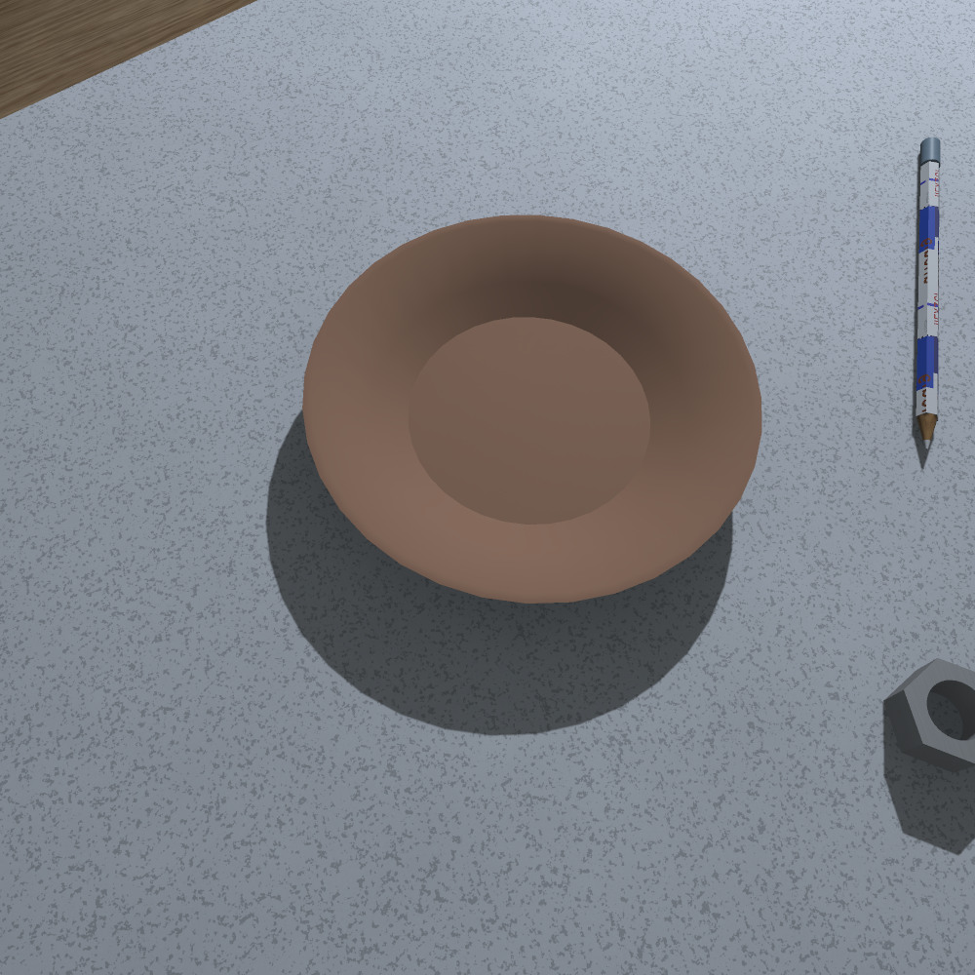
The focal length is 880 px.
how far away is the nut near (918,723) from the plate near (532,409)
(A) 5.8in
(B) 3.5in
(A)
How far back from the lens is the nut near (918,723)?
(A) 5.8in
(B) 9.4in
(B)
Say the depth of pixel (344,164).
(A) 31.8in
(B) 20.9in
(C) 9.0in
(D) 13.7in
(D)
